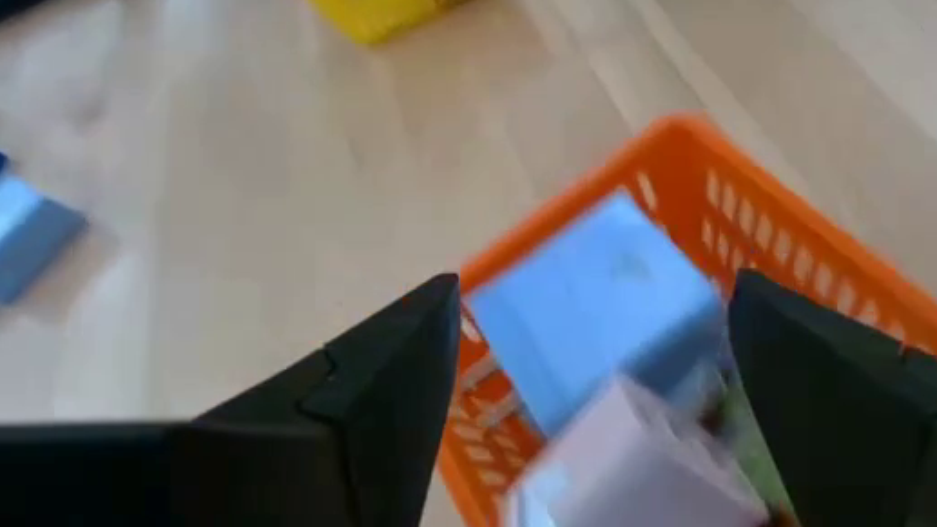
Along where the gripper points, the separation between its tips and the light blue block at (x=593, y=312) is 0.033m.
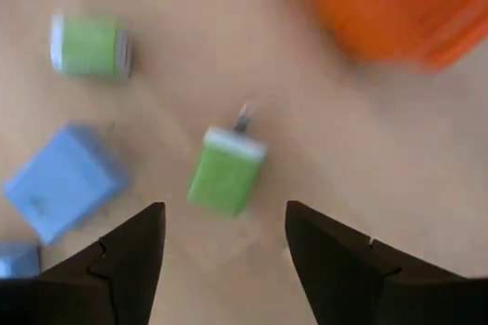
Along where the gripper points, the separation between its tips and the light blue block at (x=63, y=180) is 0.049m.
